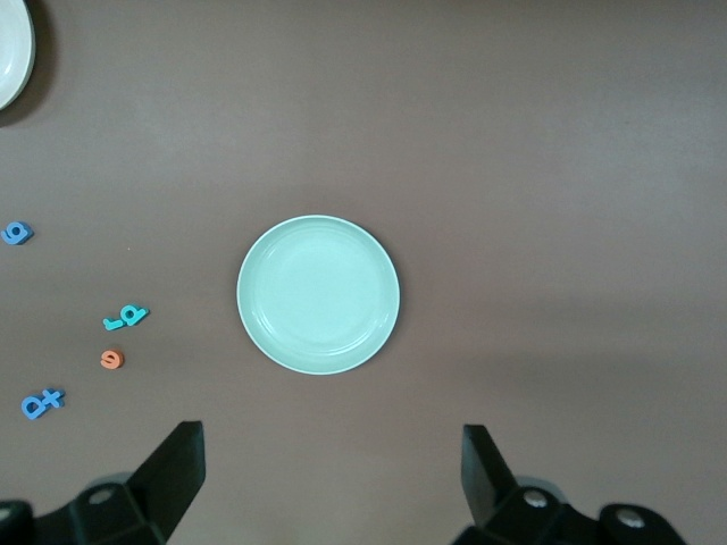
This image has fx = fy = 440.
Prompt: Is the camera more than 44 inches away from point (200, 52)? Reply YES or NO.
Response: NO

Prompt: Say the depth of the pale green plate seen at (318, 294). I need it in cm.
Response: Close to 55 centimetres.

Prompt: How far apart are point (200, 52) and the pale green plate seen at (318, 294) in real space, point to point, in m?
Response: Approximately 0.32 metres.

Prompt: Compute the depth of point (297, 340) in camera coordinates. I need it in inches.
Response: Looks like 22 inches.

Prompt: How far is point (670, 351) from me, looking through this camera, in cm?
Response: The depth is 55 centimetres.

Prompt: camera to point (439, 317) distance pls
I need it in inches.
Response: Point (439, 317) sits about 22 inches away.

